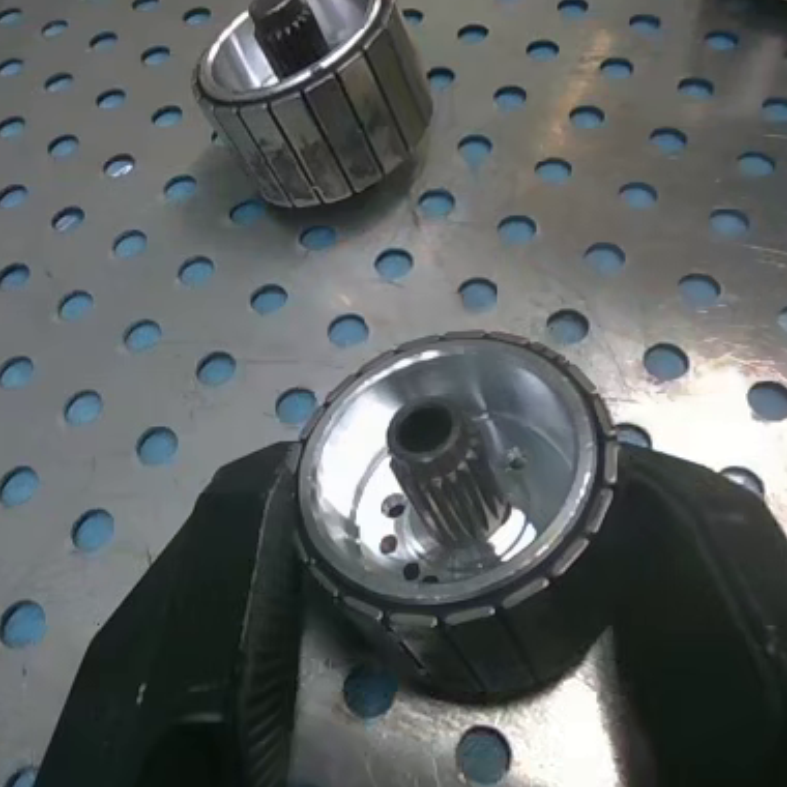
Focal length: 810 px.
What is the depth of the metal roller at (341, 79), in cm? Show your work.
True size ~ 3.4 cm
Edge pixels: (220, 133), (413, 48)
Apparent size = sqrt((413 - 220)**2 + (133 - 48)**2) = 211 px
Depth = focal length * true size / apparent size = 810 * 3.4 / 211 = 13.1 cm
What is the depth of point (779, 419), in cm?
11.2
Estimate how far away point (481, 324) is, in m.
0.127
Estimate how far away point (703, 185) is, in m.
0.137
